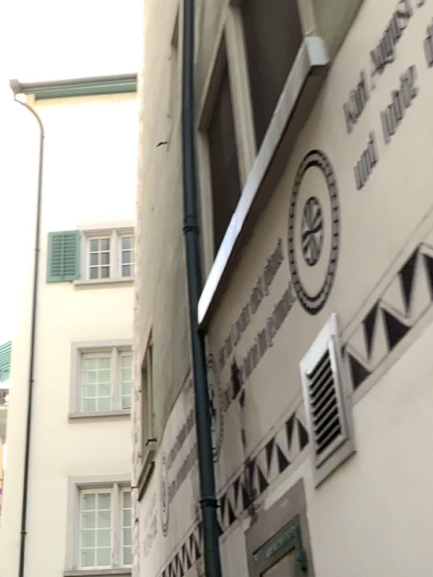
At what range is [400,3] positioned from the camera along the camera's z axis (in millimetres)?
3043

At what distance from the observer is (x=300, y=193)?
4.14m

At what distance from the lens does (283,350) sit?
4441 mm

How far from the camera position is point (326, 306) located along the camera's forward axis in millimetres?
3815

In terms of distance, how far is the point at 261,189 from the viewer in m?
4.83

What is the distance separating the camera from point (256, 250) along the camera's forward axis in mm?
4944

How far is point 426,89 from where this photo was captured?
282 centimetres

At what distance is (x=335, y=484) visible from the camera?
371 centimetres

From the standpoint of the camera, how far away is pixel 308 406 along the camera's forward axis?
394 cm
